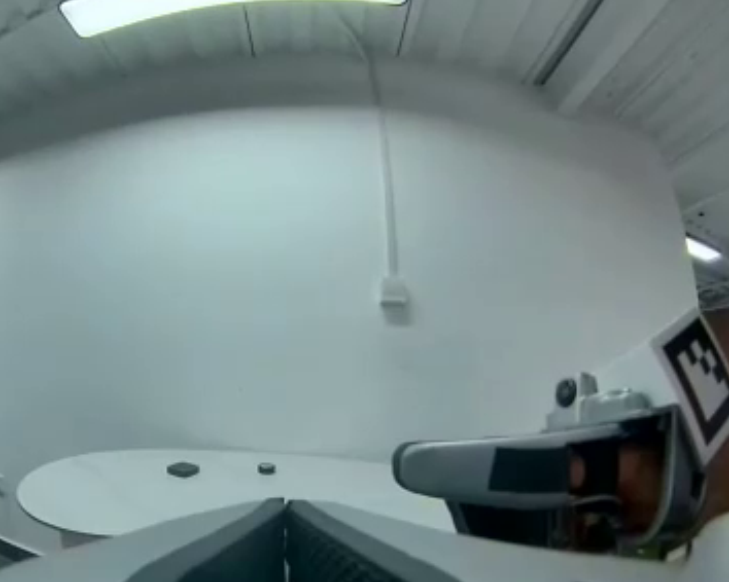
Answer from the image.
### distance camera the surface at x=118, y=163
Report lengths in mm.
Somewhere near 1134 mm.

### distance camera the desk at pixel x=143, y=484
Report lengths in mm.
Somewhere near 519 mm.

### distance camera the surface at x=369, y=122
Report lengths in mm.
Somewhere near 1357 mm.

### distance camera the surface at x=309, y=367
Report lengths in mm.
Somewhere near 1048 mm.

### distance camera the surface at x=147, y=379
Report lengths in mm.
Somewhere near 932 mm.

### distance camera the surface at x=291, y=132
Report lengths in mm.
Somewhere near 1284 mm.

